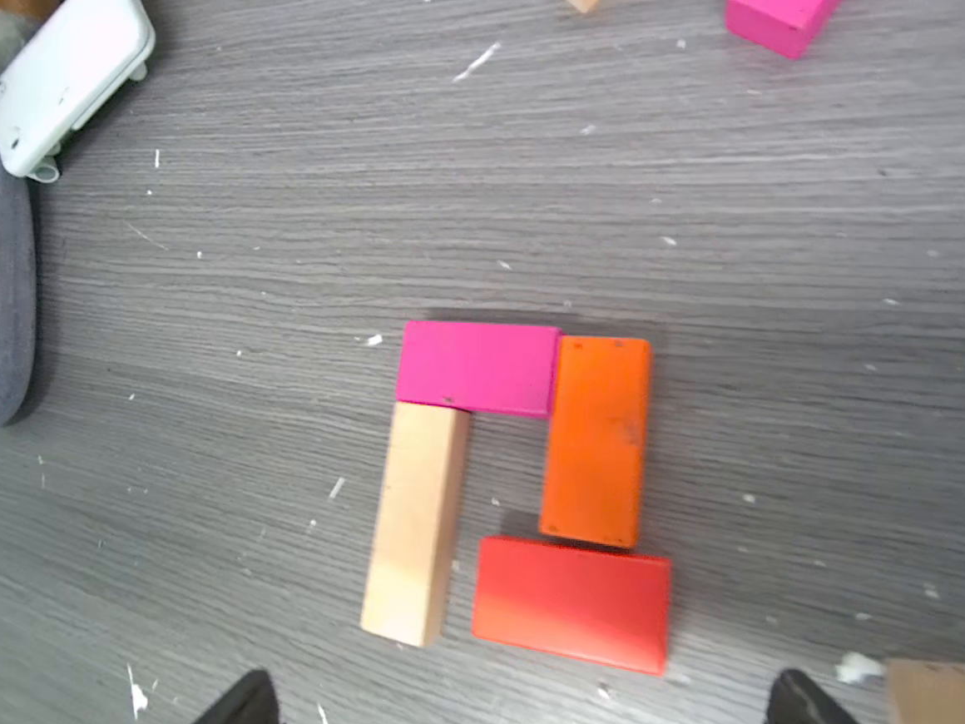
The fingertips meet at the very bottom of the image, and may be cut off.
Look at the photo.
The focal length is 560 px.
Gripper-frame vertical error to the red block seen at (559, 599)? It's 2in down in the gripper's frame.
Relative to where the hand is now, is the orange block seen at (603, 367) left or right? Right.
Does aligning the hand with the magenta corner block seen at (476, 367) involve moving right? Nope
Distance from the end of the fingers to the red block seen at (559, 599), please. Looks like 3in.
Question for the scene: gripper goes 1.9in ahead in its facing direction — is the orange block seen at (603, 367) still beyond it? Yep
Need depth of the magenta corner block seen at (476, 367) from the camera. About 8in.
